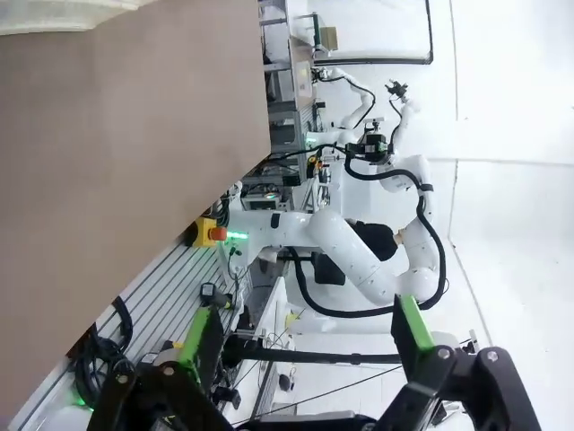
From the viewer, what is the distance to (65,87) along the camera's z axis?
288mm

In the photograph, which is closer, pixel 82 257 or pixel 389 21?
pixel 82 257

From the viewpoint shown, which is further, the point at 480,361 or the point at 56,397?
the point at 56,397

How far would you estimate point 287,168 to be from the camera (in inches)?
119.26

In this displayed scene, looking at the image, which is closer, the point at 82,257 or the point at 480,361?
the point at 480,361

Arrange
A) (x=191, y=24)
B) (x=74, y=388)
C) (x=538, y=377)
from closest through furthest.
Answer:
(x=74, y=388) < (x=191, y=24) < (x=538, y=377)

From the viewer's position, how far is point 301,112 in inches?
102.65

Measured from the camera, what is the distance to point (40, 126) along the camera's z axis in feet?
0.857

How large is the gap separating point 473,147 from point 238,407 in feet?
14.064

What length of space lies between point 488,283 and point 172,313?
12.537 feet

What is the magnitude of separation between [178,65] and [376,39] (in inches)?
155.21

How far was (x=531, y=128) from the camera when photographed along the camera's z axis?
3.480 metres

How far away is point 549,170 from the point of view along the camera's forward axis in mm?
3604

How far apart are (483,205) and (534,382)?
2.747 meters

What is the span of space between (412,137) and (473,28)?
178.3 centimetres

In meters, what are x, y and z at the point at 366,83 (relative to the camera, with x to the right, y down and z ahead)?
(1.008, -1.785, 3.896)

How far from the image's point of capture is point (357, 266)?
928 millimetres

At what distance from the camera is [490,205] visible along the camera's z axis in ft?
13.410

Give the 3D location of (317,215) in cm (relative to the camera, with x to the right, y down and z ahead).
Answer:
(8.5, -1.7, 95.2)

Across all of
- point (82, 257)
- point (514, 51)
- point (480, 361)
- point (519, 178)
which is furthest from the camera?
point (519, 178)

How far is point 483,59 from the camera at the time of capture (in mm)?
3336

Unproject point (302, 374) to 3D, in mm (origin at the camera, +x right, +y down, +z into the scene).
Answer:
(114, 1290, 2516)

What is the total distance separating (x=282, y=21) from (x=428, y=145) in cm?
246.4
